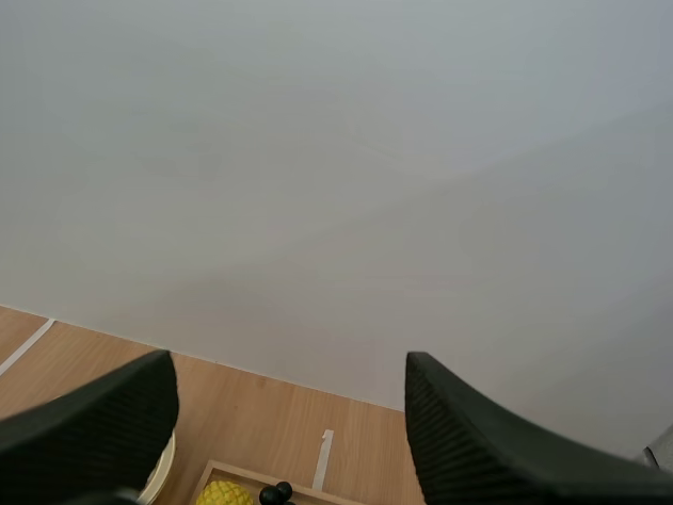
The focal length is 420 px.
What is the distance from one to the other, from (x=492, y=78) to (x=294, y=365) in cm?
43.1

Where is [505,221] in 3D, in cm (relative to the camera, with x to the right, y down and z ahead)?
(16.2, -3.0, 39.6)

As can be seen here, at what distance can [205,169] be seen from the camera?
1.397 feet

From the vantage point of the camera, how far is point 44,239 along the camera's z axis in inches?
20.90

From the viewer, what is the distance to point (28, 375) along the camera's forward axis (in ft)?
1.791

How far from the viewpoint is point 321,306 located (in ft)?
1.657

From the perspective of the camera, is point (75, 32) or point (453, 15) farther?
point (75, 32)

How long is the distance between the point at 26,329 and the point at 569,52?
748 mm

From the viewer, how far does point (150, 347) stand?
0.613 m

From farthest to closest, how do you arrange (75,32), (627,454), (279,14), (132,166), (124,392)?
(627,454) → (132,166) → (75,32) → (279,14) → (124,392)

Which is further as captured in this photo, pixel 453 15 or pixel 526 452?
pixel 453 15

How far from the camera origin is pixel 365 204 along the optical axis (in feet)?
1.358

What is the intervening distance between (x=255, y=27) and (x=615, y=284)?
1.372 feet

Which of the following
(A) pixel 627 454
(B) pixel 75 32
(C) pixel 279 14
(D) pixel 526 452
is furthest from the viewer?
(A) pixel 627 454

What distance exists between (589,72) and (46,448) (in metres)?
0.384

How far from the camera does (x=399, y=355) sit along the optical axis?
1.730ft

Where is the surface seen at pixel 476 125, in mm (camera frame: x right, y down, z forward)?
(119, -109, 351)

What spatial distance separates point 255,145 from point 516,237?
27.0 cm

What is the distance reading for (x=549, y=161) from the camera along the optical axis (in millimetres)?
357

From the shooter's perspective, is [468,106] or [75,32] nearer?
[468,106]

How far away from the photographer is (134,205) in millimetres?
471

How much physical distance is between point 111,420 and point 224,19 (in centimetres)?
34.4

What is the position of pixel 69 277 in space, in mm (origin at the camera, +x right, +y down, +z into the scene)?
(-368, 35, 565)
